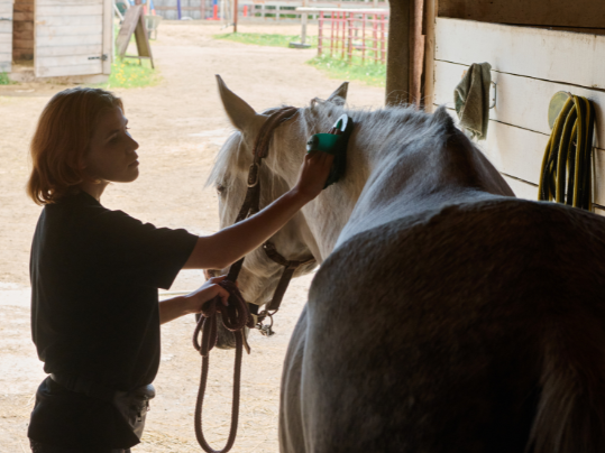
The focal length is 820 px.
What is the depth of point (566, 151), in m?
2.68
